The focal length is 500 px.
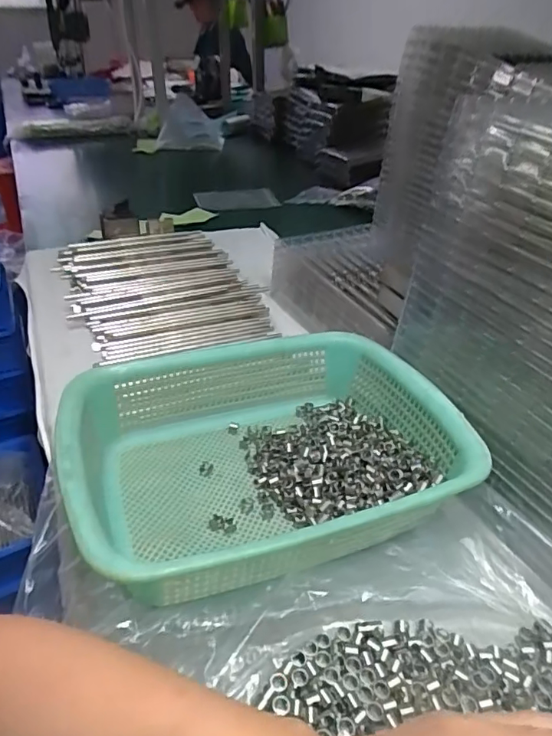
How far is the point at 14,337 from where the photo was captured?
1.056 meters

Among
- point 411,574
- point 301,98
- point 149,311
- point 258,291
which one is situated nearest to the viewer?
point 411,574

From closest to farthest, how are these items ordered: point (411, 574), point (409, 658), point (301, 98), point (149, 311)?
point (409, 658) < point (411, 574) < point (149, 311) < point (301, 98)

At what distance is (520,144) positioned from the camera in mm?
326

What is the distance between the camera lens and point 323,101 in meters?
1.240

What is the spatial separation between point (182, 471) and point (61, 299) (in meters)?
0.367

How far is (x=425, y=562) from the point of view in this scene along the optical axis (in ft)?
1.239

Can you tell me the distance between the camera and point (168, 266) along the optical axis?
74.4 centimetres

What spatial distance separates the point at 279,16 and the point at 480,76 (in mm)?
1133

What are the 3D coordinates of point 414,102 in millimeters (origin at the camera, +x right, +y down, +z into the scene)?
(171, -329, 632)

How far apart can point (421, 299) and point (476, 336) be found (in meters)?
0.064

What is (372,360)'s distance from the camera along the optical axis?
492 mm

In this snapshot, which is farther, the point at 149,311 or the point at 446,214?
the point at 149,311

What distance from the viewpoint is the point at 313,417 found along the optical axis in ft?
1.635

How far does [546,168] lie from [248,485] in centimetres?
31.1

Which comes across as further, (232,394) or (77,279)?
(77,279)

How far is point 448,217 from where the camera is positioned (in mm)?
395

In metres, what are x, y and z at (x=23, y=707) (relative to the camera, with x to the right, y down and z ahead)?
(-0.127, 0.171, 0.248)

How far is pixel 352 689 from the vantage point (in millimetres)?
298

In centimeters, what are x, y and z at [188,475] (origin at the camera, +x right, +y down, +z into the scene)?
(-7.7, 9.5, 43.8)

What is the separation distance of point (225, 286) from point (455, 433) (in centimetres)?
41.6

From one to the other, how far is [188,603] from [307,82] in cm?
144.4

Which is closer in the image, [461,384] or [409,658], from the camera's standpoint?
[409,658]
